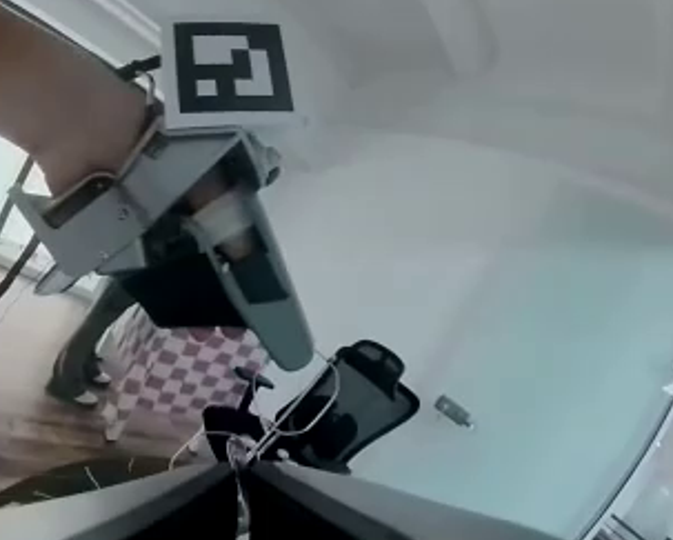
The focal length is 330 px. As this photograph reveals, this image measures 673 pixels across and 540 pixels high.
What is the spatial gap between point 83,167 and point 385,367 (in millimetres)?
1606

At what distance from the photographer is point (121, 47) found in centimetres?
203.6

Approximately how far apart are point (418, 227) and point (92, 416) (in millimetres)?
2243

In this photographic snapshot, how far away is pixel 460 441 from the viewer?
1.56 metres

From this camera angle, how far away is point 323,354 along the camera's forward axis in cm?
218.6

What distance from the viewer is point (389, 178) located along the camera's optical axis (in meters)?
2.56

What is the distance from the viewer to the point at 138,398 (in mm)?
1241

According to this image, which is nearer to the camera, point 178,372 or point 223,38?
point 223,38

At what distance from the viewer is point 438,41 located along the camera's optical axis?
2592mm

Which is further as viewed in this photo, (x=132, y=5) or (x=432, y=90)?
(x=432, y=90)

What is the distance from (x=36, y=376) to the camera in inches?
48.47

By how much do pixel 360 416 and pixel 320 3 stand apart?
10.803ft

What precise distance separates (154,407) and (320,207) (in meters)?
2.02

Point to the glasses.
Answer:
(294,414)

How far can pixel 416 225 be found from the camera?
7.421ft

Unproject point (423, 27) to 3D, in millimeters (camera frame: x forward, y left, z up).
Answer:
(2529, -796, 1978)

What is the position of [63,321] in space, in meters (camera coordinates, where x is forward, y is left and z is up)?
(1.868, 1.949, -0.349)

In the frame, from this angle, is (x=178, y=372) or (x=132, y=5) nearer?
(x=178, y=372)
